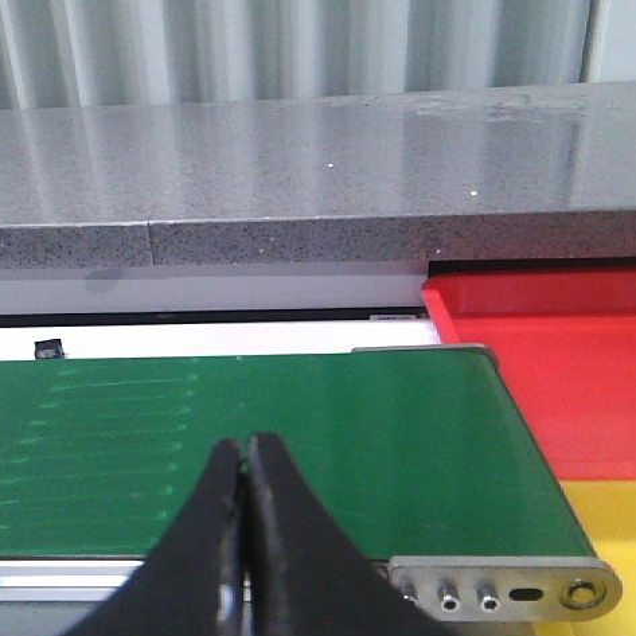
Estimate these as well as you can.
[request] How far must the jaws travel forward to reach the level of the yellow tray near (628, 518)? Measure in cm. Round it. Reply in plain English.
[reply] Approx. 17 centimetres.
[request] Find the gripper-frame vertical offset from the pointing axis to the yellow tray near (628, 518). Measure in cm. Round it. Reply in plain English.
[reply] It's 14 centimetres down in the gripper's frame.
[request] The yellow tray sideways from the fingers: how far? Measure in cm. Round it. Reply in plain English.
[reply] From here, 18 centimetres right.
